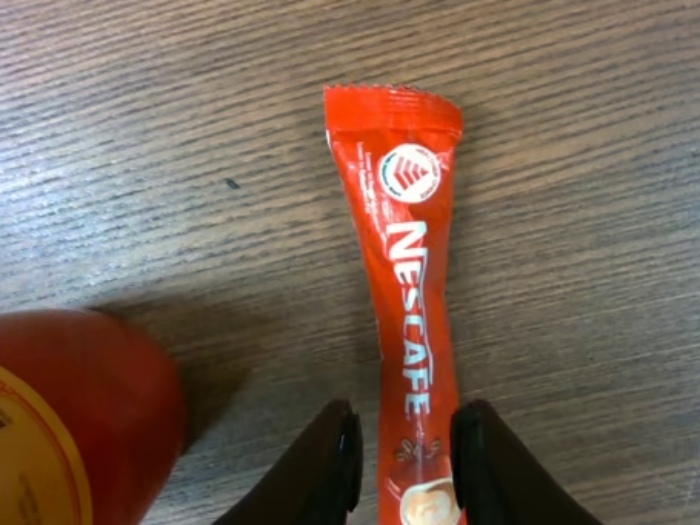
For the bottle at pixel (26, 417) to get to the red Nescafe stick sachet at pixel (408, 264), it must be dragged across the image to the right.
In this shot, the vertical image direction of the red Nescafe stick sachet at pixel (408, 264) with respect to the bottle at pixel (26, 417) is up.
